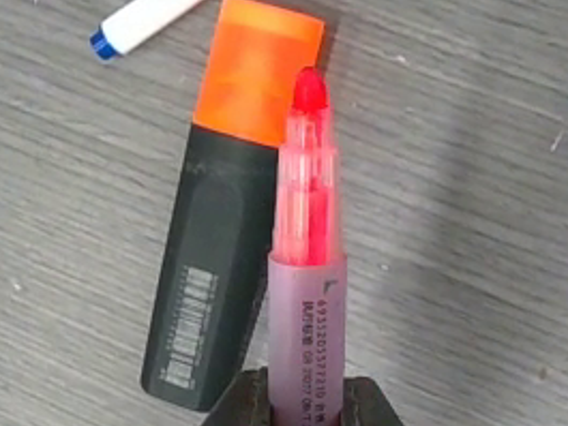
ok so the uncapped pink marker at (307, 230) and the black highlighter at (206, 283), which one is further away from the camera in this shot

the black highlighter

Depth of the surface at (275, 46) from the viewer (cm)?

approx. 20.6 centimetres

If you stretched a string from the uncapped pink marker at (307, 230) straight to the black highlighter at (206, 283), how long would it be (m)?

approx. 0.103 metres

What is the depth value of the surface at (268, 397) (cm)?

approx. 12.7 centimetres

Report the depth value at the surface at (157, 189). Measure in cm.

approx. 23.3 centimetres

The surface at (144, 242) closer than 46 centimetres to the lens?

yes

